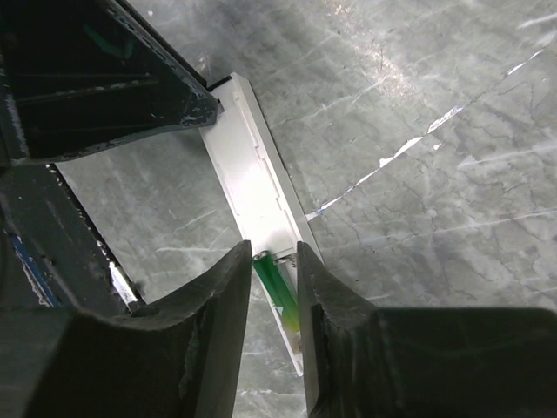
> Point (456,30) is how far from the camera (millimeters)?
Somewhere near 153 mm.
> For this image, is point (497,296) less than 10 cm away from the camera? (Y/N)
N
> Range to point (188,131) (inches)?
Looks like 7.8 in.
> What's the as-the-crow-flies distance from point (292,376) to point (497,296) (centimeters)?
Roughly 11.7 cm in a straight line.
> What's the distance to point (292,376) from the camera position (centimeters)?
19.7 cm from the camera.
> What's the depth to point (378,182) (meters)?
Close to 0.171 m.
